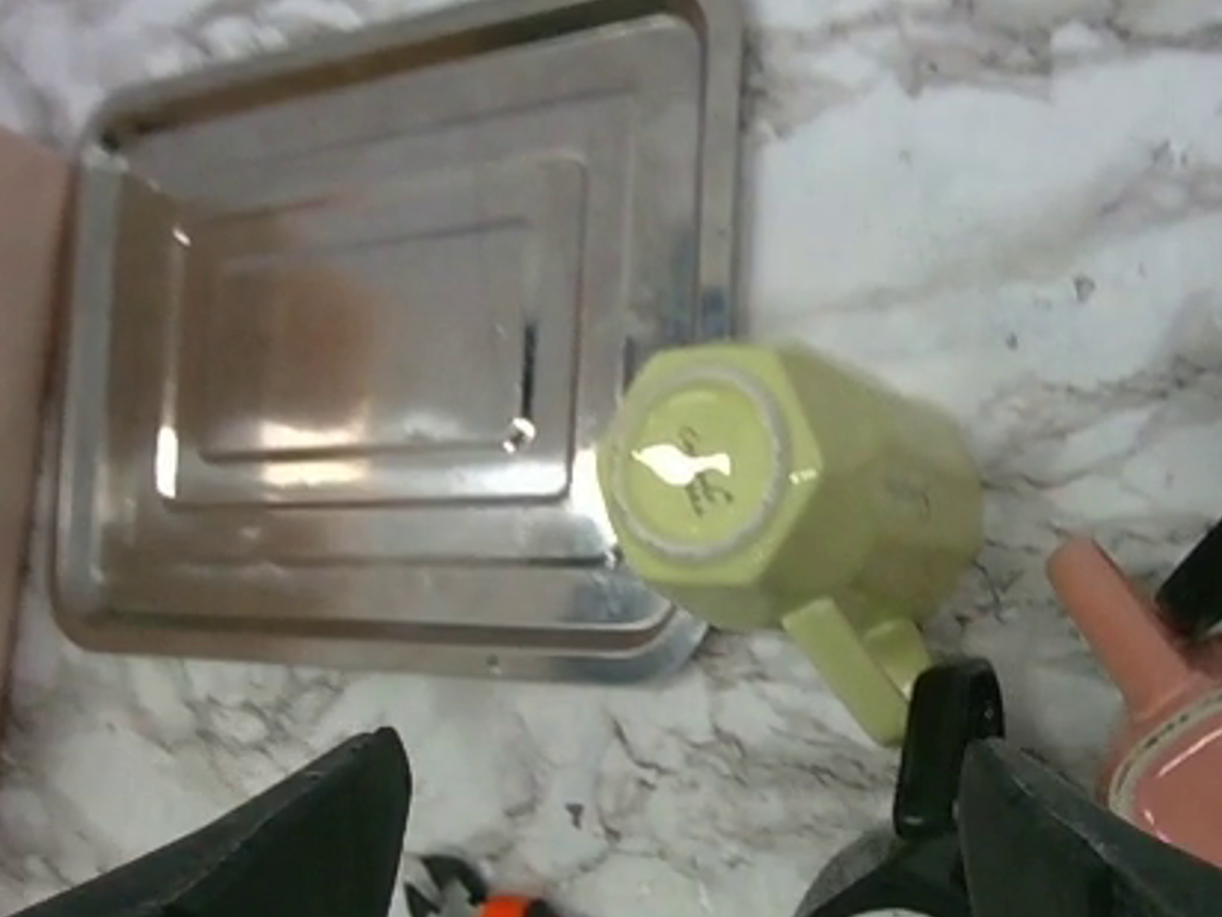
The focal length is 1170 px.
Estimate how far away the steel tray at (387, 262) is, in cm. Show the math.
Physical size ≈ 25.8 cm
Edges: (378, 665), (417, 20)
Size in pixels = √((417 − 378)² + (665 − 20)²) = 646 px
Depth = focal length × physical size ÷ size in pixels = 1170 × 25.8 ÷ 646 = 46.7 cm
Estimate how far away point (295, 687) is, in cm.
48.3
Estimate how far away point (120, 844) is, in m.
0.527
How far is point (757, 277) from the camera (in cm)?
39.8
